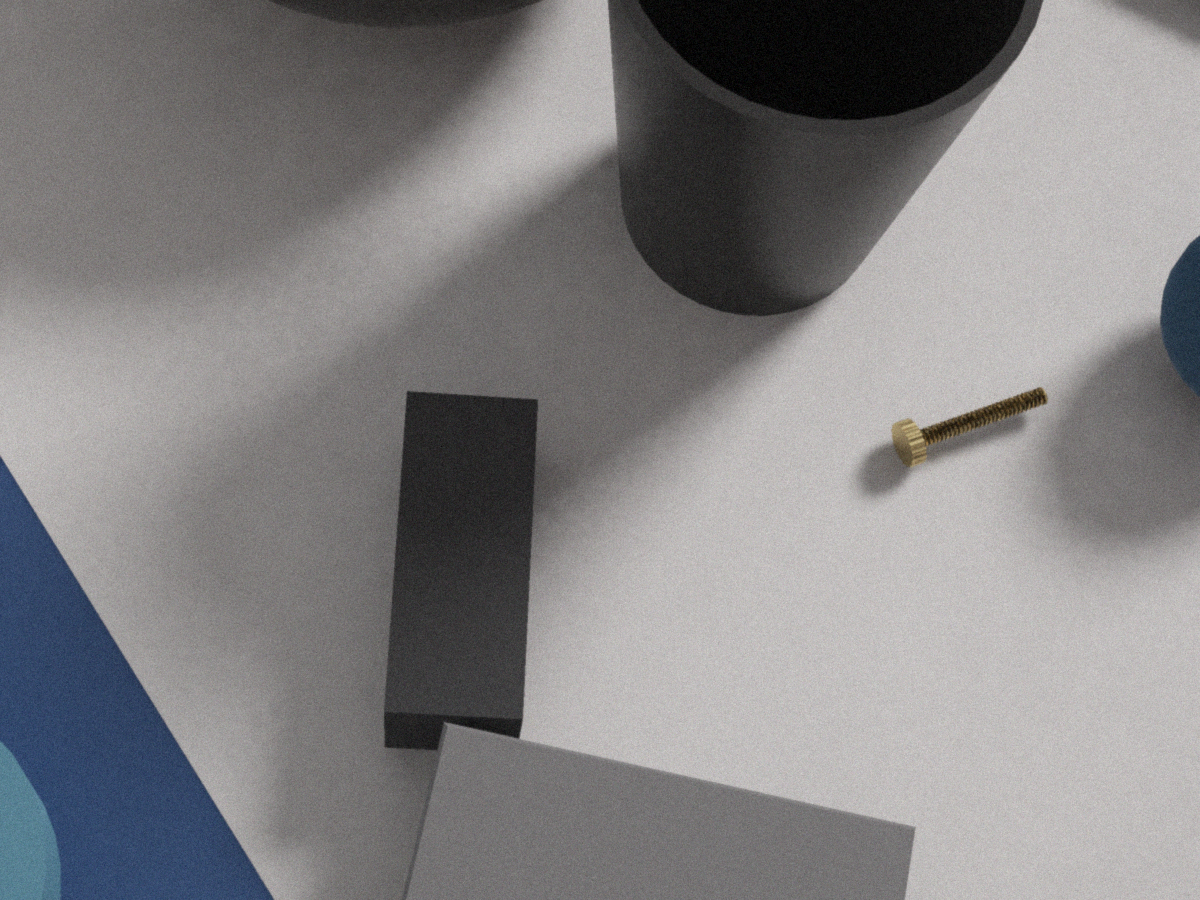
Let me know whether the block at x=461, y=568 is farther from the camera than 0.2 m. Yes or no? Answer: Yes
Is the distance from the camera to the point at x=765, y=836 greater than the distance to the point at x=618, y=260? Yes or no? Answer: No
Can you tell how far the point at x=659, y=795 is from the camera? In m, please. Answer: Approx. 0.404 m
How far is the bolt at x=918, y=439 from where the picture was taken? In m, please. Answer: Approx. 0.456 m
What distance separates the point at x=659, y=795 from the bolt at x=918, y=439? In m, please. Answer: Approx. 0.098 m
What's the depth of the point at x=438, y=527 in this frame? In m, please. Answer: Approx. 0.423 m
